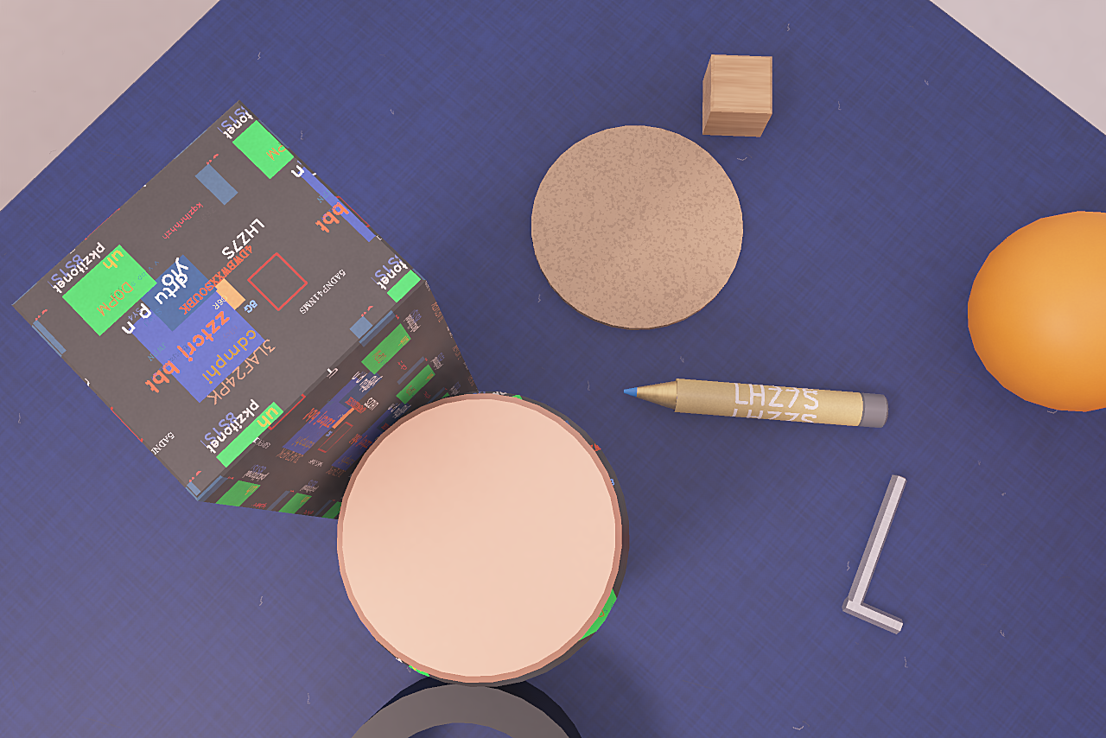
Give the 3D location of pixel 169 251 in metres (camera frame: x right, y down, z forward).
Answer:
(-0.090, -0.028, 0.228)

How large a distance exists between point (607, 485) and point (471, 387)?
0.103 metres

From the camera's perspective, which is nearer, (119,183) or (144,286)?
(144,286)

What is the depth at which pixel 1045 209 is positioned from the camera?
43.8cm

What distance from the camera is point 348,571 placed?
0.277m

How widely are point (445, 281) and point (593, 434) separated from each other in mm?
94

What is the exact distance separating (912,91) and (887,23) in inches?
1.38

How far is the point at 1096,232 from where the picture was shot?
36.5cm

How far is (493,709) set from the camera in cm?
35.3

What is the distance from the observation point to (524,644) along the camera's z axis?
27.4cm

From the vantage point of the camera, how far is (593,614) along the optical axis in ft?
0.904

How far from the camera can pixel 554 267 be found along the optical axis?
0.429 meters

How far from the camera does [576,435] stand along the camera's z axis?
28.5cm

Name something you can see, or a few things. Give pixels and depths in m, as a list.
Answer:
- cube (737, 95): 0.419 m
- coaster (637, 227): 0.432 m

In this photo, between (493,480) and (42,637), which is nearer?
(493,480)

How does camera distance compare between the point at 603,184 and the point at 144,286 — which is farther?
the point at 603,184

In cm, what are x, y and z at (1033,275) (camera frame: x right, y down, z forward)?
(18.2, -3.5, 36.7)

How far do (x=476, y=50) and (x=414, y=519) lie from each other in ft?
0.845
